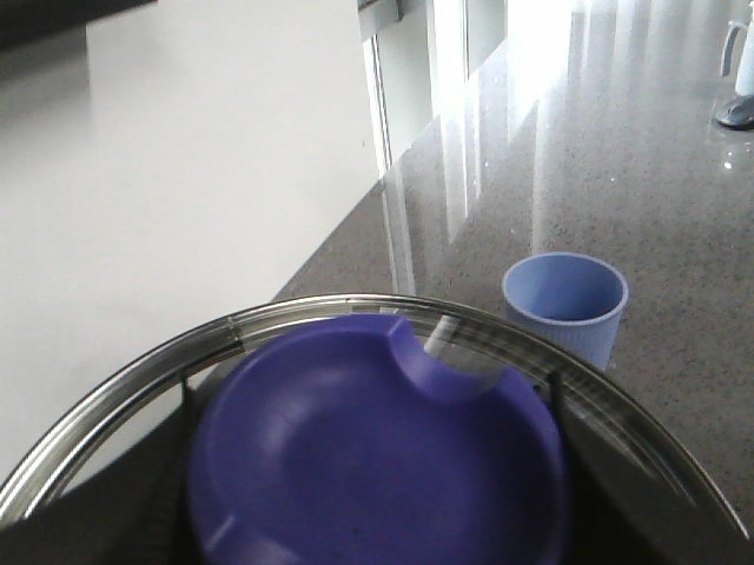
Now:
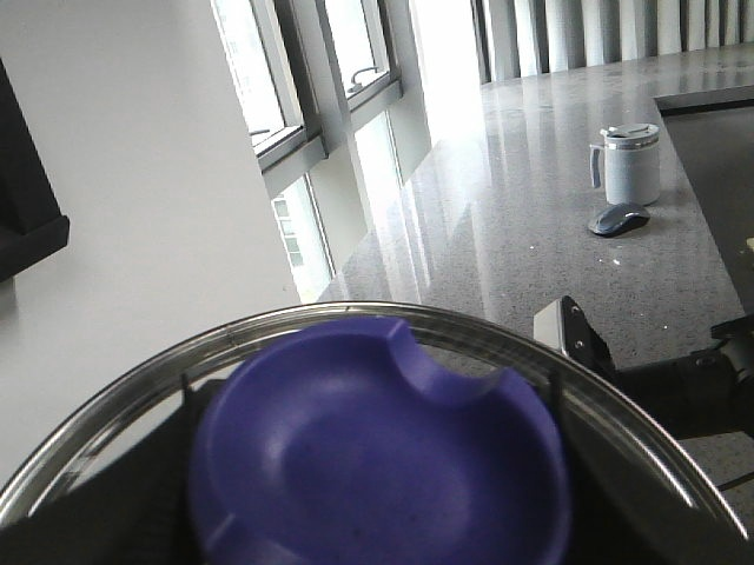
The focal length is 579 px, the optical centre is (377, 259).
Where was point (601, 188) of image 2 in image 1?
[730, 77]
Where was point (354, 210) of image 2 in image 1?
[420, 86]
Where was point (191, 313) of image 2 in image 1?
[272, 145]
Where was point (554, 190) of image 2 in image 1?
[669, 75]
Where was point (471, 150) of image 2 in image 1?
[568, 27]
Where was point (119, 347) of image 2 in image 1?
[198, 164]
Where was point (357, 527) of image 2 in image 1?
moved
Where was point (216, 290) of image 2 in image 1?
[298, 125]
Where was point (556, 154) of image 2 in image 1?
[670, 39]
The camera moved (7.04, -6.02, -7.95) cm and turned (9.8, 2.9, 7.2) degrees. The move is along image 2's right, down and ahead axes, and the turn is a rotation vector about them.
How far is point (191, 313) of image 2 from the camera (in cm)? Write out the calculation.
Same point in image 1: (272, 145)
Lens distortion: small
Without the rotation = (272, 145) rotated by (-9.8, -2.9, -7.2) degrees = (236, 260)
Shift in y = 260 - 313 = -53 px
Pixels from centre = 260 - 259 = 1 px
Depth = (focal length * move down - pixels from centre * move ahead) / shift = (579 * (-6.02) - 1 * (-7.95)) / (-53) = (-3485.58 - (-7.95)) / (-53) = -3477.63 / (-53) = 65.6 cm
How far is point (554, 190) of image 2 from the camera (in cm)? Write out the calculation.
Same point in image 1: (669, 75)
Lens distortion: small
Without the rotation = (669, 75) rotated by (-9.8, -2.9, -7.2) degrees = (604, 151)
Shift in x = 604 - 554 = 50 px
Pixels from centre = 604 - 377 = 227 px
Depth = (focal length * move right - pixels from centre * move ahead) / shift = (579 * 7.04 - 227 * (-7.95)) / 50 = (4076.16 - (-1804.65)) / 50 = 5880.81 / 50 = 117.6 cm
